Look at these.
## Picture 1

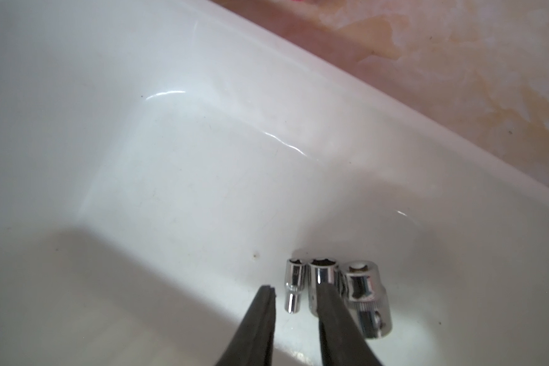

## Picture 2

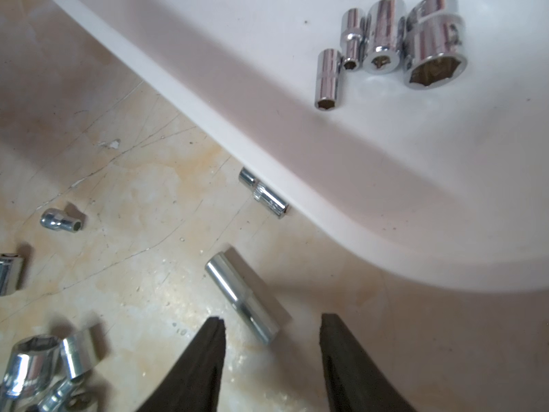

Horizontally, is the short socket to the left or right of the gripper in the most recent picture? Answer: right
